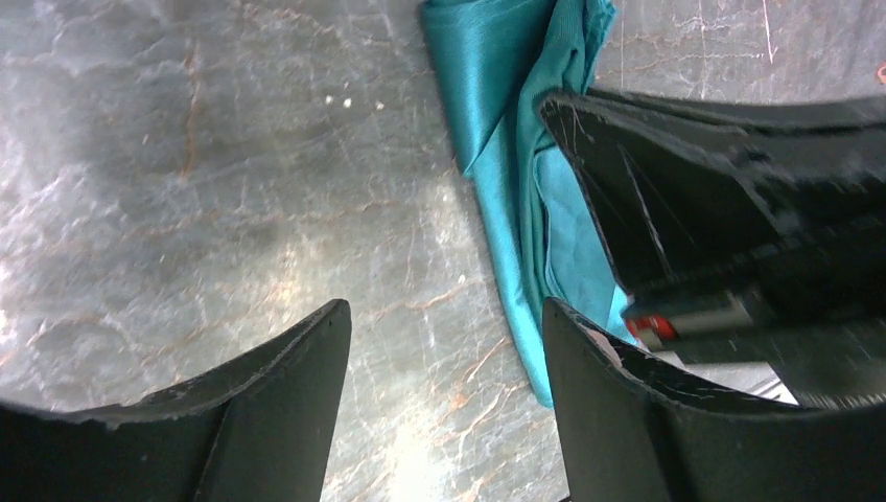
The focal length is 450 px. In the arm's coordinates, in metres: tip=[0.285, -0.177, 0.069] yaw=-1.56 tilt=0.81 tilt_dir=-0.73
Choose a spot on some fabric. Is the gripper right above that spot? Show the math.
Fabric: at (512, 47)
Spot straight below the gripper: (364, 259)
Error right in the picture ≈ 0.063 m
Error up in the picture ≈ 0.087 m
Picture right, in the arm's axes = (cos(yaw), sin(yaw)) = (cos(-1.56), sin(-1.56)) = (0.011, -1.000)
Picture up, in the arm's axes = (-sin(yaw), cos(yaw)) = (1.000, 0.011)
Move = error right × picture right + error up × picture up = 0.063 × (0.011, -1.000) + 0.087 × (1.000, 0.011) = (0.088, -0.062) m
Goal = tip + move = (0.285, -0.177) + (0.088, -0.062) = (0.373, -0.239) m
Length of the move = √(0.088² + (-0.062)²) = 0.108 m
Lined up (within 0.02 m)? 0.108 ≥ 0.02, so no
